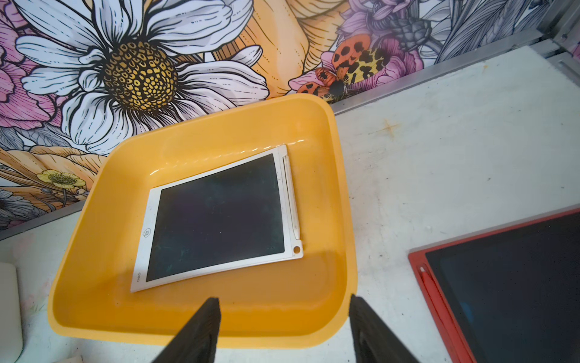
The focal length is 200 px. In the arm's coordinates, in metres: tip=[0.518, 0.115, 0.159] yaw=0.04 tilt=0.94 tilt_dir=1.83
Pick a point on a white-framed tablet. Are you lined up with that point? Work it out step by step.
White-framed tablet: at (220, 221)
Where the gripper would land if lowered vertically: (324, 300)
Gap right in the image ≈ -0.141 m
Gap up in the image ≈ 0.093 m
Image right, in the arm's axes = (cos(yaw), sin(yaw)) = (cos(0.04), sin(0.04)) = (0.999, 0.040)
Image up, in the arm's axes = (-sin(yaw), cos(yaw)) = (-0.040, 0.999)
Move = gap right × image right + gap up × image up = -0.141 × (0.999, 0.040) + 0.093 × (-0.040, 0.999) = (-0.145, 0.087) m
New position = tip + move = (0.518, 0.115) + (-0.145, 0.087) = (0.373, 0.202) m
Length of the move = √((-0.145)² + 0.087²) = 0.169 m
Lined up (within 0.02 m)? 0.169 ≥ 0.02, so no
